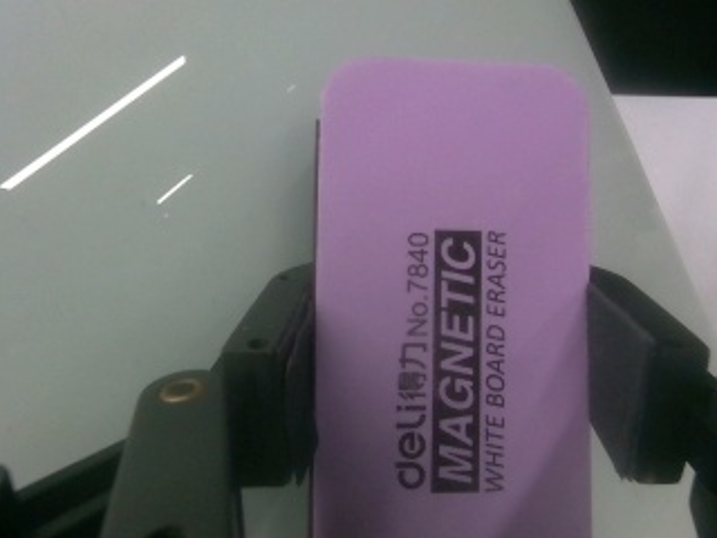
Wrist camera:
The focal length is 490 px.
[request] Say which is nearer to the lens: the board located at [90, 258] or the eraser located at [449, 292].
[reply] The eraser.
[request] Say which is nearer to the lens: point [72, 507] or point [390, 162].
[reply] Point [72, 507].
[request] Say which is nearer to the lens: point [543, 234] or point [673, 140].
[reply] Point [543, 234].
[request] Say which is nearer to the lens: point [709, 487] or point [469, 350].
[reply] Point [709, 487].
[request] How far does the eraser located at [449, 292] sit from the board located at [90, 258]? Roughly is fine.
[reply] Around 0.11 m.
[request] If I'm looking through this camera, how far away is point [635, 386]? Roughly is fine.
[reply] Around 0.07 m.
